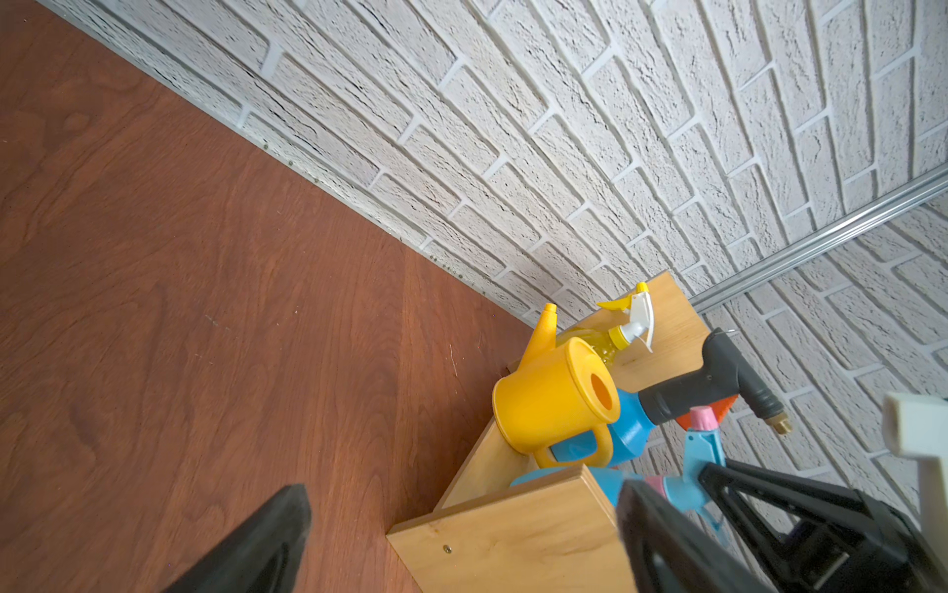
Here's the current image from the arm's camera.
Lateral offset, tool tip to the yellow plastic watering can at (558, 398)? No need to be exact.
Should be 0.10 metres to the right.
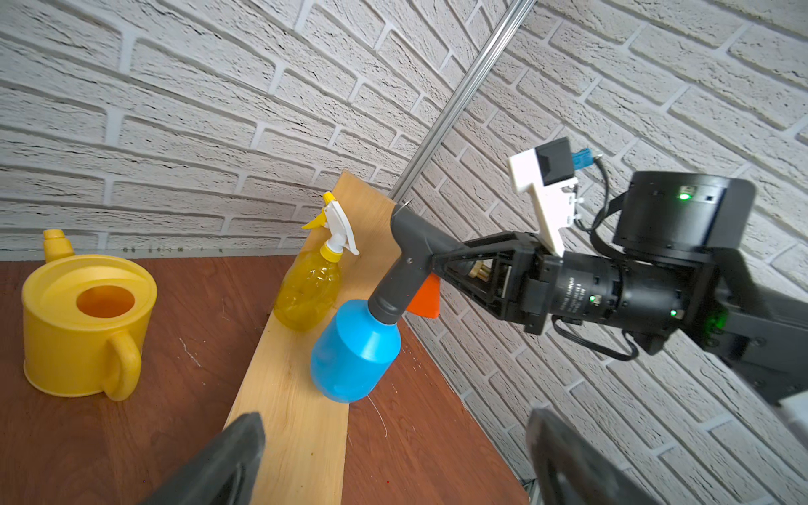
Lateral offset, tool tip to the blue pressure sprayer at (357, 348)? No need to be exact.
Should be 0.05 metres to the left.
